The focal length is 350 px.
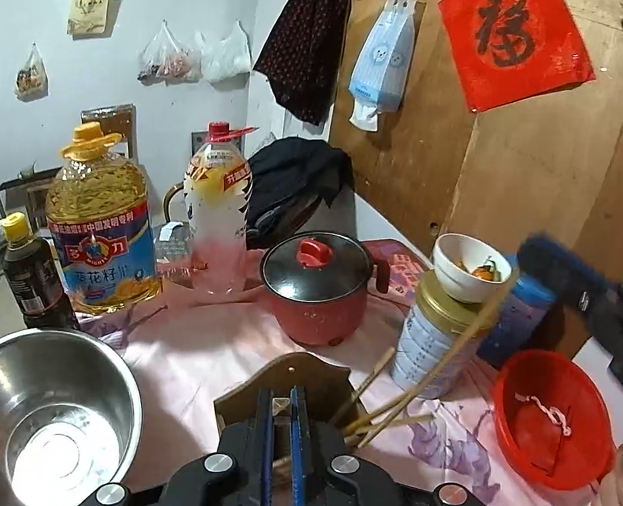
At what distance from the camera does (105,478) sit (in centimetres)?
30.2

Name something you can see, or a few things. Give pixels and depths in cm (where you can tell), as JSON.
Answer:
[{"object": "counter", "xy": [190, 370], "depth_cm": 48.2}, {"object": "red plastic basket", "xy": [553, 419], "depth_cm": 45.7}, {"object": "polished metal bowl", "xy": [37, 426], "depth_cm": 32.1}, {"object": "wooden holder", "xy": [283, 382]}]

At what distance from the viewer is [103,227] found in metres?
0.42

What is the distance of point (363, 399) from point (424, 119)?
27.61 inches

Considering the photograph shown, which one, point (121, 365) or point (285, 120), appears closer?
point (121, 365)

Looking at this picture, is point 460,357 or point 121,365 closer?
point 121,365

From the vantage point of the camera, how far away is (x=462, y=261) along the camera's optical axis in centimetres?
48.3

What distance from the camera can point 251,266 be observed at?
68.2 cm

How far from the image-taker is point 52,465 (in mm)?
289

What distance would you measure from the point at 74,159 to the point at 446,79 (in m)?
0.79

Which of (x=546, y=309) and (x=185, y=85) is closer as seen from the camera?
(x=546, y=309)

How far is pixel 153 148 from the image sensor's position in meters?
2.25

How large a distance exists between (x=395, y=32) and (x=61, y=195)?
2.831 feet

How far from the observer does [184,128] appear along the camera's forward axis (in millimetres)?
2267

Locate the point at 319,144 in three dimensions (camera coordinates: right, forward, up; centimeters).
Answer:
(3.3, 115.6, 37.4)

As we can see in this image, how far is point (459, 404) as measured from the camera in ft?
1.61

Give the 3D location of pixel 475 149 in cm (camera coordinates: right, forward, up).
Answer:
(36.8, 69.8, 24.5)

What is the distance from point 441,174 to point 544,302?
42.5 centimetres
